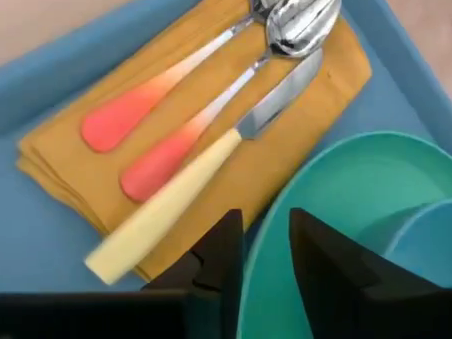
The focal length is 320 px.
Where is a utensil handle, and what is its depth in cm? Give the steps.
Pixel: (140, 233)
Opposite edges: (97, 274), (241, 138)
Apparent span = √((241 − 97)² + (274 − 138)²) = 198 px
True span ≈ 10.8 cm
Distance = focal length × true span ÷ apparent span = 320 × 10.8 ÷ 198 = 17.5 cm
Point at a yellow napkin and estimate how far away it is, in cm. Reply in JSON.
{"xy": [77, 173], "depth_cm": 16.0}
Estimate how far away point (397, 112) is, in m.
0.282
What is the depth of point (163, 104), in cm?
18.5
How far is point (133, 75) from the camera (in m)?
0.180
